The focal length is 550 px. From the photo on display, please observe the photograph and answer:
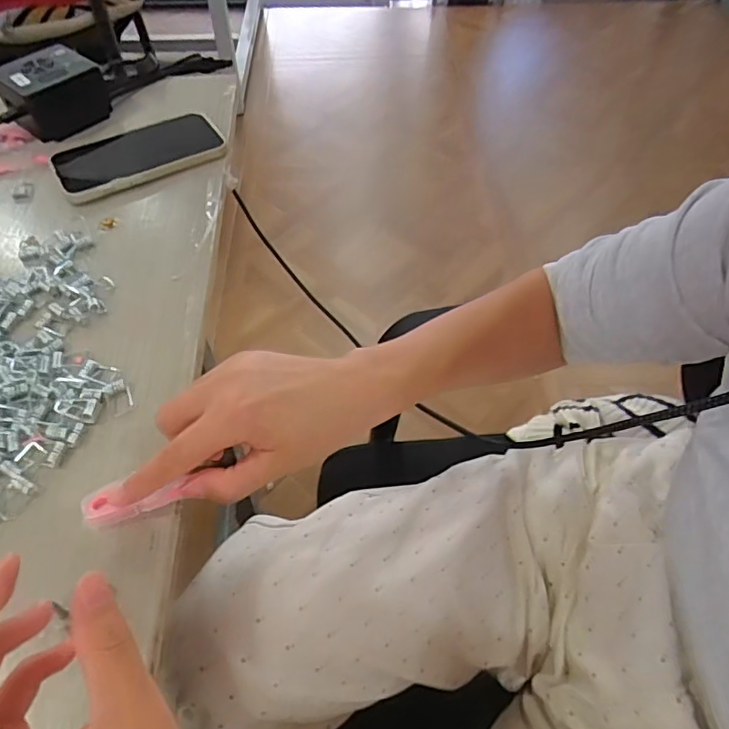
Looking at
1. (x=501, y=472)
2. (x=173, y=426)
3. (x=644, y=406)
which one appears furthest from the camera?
(x=644, y=406)

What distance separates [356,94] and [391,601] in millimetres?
2043

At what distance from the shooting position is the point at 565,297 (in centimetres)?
36.9

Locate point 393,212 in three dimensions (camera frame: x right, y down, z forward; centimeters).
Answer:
(8.7, -46.4, 167.2)

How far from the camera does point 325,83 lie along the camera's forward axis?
200.7 cm

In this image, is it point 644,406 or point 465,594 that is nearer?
point 465,594

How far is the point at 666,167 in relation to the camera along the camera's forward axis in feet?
6.228

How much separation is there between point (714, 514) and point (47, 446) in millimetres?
351

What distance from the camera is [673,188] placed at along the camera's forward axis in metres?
1.908

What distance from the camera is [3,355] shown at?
345mm

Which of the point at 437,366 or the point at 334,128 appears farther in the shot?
the point at 334,128

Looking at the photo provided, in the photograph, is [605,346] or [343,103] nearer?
[605,346]

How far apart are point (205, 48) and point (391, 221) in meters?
1.050

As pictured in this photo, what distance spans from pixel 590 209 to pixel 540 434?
1.358 metres

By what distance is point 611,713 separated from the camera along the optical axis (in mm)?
347

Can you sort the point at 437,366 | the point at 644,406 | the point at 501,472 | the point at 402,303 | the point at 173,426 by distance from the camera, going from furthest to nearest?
the point at 402,303 → the point at 644,406 → the point at 501,472 → the point at 437,366 → the point at 173,426

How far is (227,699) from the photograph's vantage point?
31.3cm

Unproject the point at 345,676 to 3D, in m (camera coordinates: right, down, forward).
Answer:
(-0.012, 0.191, 0.343)

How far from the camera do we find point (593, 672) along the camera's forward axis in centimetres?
36.6

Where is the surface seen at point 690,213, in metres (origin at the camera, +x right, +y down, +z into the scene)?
(0.168, -0.079, 0.289)

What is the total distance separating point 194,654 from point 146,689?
0.473ft

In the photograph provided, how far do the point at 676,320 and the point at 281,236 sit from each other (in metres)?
1.335

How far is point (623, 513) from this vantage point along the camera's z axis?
0.398 meters
